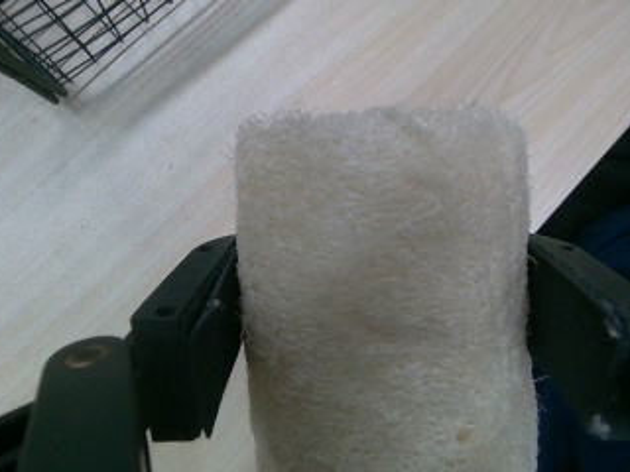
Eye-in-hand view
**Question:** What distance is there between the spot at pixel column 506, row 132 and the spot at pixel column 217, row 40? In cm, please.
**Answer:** 15.6cm.

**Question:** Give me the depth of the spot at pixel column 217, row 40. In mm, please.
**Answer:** 193mm.

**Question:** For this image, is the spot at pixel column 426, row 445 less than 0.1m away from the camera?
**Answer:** Yep.

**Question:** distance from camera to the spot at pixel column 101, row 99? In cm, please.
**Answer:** 18.5cm.

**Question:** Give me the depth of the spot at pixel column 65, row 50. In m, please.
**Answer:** 0.180m.

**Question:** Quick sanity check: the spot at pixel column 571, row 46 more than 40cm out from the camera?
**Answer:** Nope.

